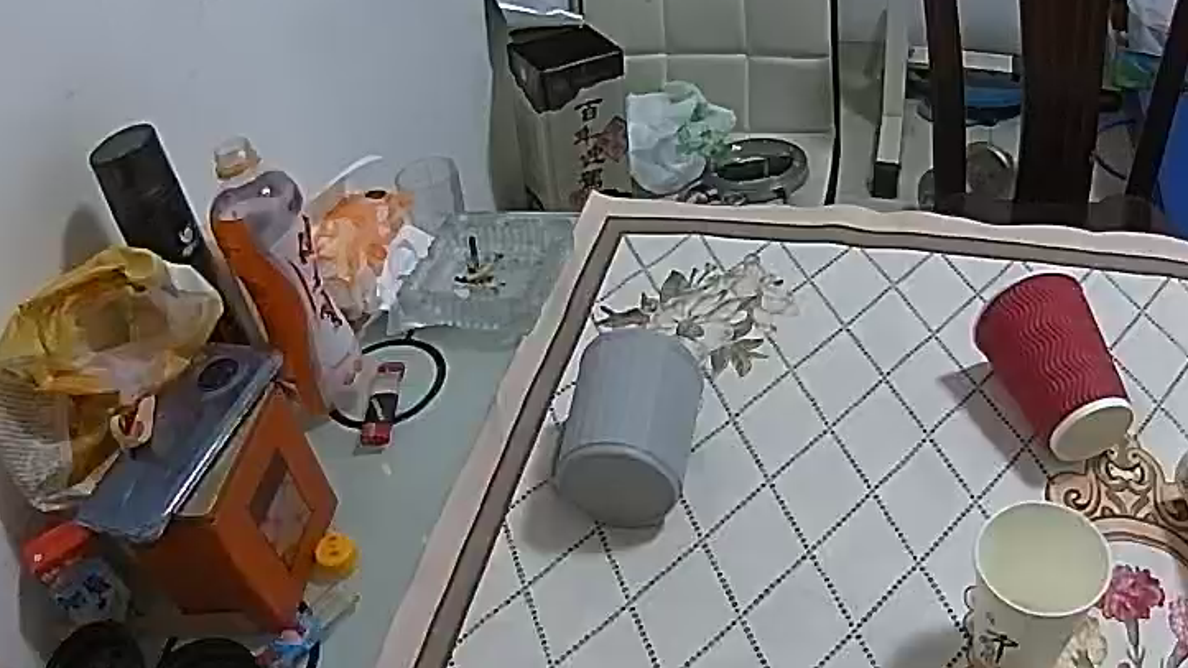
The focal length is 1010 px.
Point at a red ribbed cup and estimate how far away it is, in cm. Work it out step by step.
Pixel: (1053, 366)
Edge pixels: (1013, 285), (1093, 458)
Span in the image = √((1093 − 1013)² + (458 − 285)²) = 191 px
Physical span ≈ 12.7 cm
Distance = focal length × physical span ÷ span in the image = 1010 × 12.7 ÷ 191 = 67.2 cm
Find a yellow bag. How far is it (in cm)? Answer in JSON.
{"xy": [96, 346], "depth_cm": 57.5}
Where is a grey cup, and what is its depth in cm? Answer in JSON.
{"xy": [626, 433], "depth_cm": 59.9}
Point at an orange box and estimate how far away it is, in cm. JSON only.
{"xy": [234, 520], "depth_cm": 55.5}
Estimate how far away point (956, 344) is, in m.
0.73
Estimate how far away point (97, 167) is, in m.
0.56
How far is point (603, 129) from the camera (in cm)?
125.6
